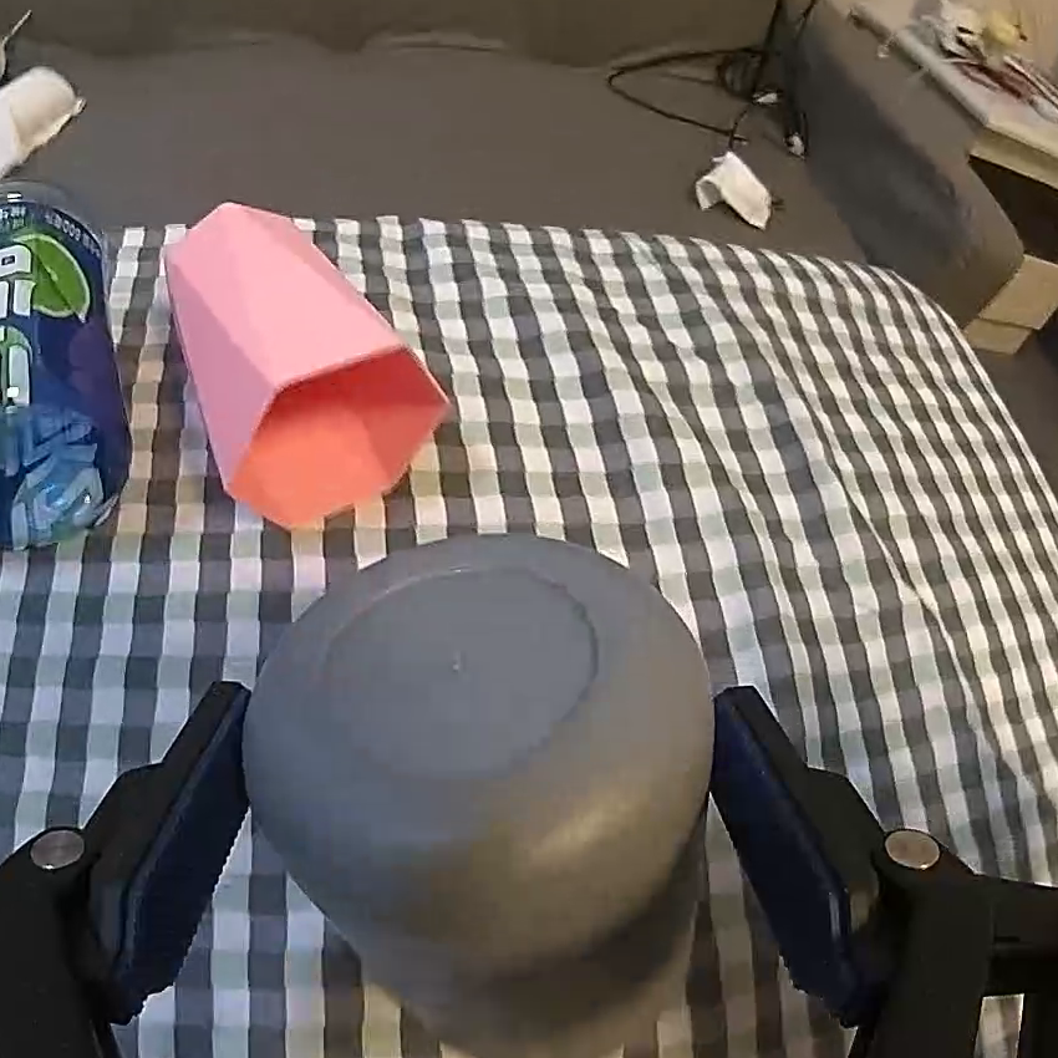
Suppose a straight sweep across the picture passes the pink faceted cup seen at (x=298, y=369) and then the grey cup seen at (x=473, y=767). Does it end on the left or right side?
right

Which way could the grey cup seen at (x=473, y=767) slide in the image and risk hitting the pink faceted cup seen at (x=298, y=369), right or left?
left

